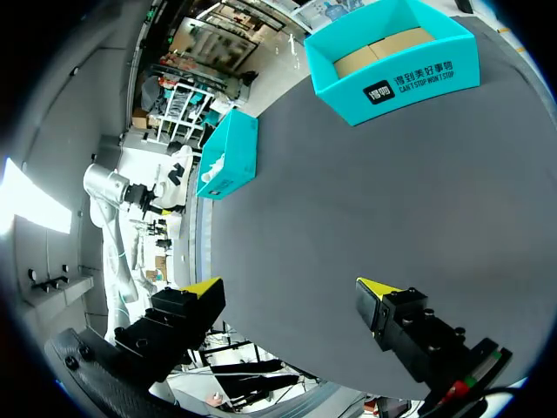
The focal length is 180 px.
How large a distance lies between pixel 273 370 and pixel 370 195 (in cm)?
180.2

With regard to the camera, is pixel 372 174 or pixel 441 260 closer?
pixel 441 260

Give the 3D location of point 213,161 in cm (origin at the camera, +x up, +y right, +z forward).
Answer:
(29.8, -43.1, 93.6)

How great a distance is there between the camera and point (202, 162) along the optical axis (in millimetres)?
892

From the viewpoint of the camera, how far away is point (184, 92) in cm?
241.1

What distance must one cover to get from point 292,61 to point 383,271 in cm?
298.9

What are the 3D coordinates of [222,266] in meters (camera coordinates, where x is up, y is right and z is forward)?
(-0.260, -0.337, 0.838)

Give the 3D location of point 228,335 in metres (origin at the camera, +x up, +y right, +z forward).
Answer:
(-1.393, -0.710, 1.680)

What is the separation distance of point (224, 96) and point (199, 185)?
2.839 metres

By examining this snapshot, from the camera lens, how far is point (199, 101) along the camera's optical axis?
9.287 feet

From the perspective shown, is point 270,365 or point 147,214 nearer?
point 270,365

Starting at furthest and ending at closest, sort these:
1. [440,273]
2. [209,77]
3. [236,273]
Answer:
[209,77]
[236,273]
[440,273]

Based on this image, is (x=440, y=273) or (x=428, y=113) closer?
(x=440, y=273)

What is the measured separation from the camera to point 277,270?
0.534m

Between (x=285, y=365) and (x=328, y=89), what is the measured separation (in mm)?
2026

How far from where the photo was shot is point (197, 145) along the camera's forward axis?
4.419 metres

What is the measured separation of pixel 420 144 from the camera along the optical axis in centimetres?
27.1

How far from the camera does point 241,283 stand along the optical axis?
684 mm

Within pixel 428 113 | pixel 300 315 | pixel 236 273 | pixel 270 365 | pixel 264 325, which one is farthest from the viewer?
pixel 270 365

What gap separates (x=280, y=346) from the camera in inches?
18.96

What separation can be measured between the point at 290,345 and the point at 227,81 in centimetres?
384.8

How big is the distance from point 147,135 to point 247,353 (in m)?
5.501

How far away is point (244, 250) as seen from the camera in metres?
0.685
